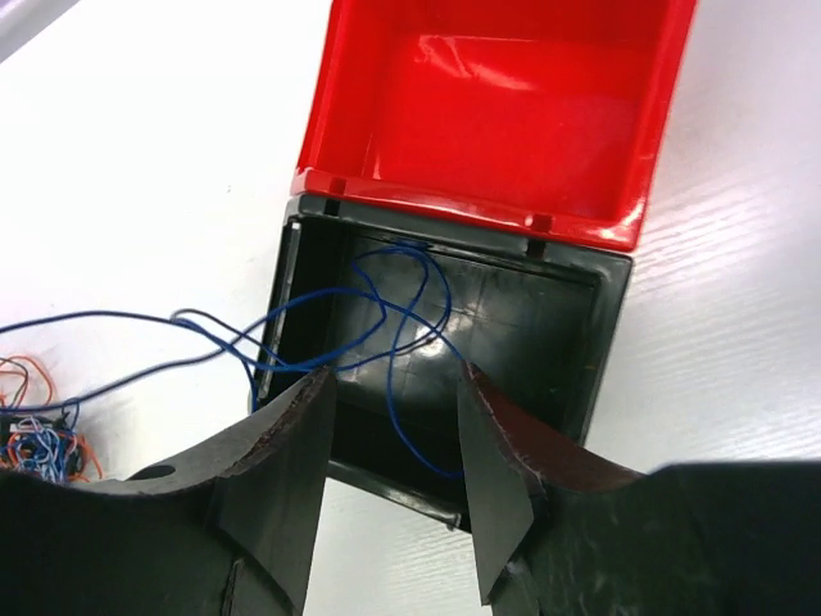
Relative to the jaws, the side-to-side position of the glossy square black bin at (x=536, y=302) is 7cm to the right.
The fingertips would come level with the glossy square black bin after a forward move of 9cm.
